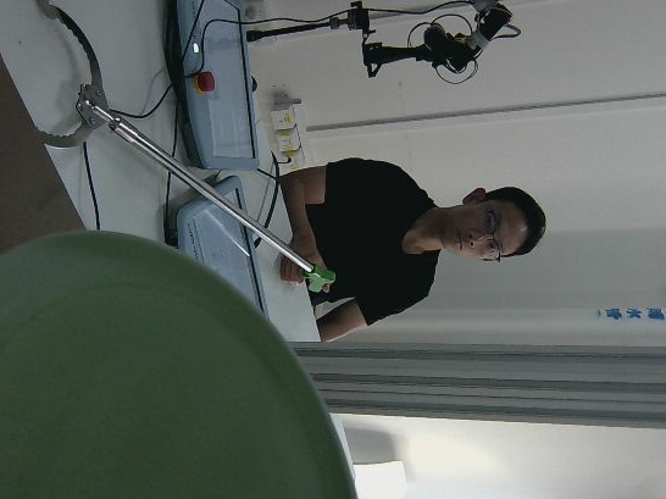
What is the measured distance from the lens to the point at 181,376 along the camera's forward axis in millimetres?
188

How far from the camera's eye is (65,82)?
605 mm

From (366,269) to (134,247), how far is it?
4.606 ft

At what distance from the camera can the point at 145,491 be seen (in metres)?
0.19

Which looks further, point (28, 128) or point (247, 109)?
point (247, 109)

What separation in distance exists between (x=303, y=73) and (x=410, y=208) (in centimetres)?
108.4

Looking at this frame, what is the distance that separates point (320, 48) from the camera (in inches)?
90.75

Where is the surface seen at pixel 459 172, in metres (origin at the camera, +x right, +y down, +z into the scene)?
(0.548, -0.334, 2.476)

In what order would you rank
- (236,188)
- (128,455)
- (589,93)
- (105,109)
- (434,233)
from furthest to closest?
1. (589,93)
2. (434,233)
3. (236,188)
4. (105,109)
5. (128,455)

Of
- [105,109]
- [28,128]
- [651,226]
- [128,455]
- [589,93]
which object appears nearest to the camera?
[128,455]

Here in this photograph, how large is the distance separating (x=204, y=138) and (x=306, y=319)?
2.122 feet

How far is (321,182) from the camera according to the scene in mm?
1498

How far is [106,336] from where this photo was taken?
19.3cm

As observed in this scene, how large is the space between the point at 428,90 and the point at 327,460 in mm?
2297

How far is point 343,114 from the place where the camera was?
2.46 metres

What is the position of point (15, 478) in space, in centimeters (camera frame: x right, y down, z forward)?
(-10.9, 7.8, 19.0)

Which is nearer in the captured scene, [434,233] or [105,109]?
[105,109]

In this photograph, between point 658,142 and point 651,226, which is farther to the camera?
point 651,226

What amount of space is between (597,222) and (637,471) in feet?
3.42

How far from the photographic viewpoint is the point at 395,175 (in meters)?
1.57

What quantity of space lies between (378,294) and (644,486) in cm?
165.4

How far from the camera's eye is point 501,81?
7.323ft

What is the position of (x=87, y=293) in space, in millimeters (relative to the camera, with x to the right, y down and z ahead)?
(-84, 15, 192)
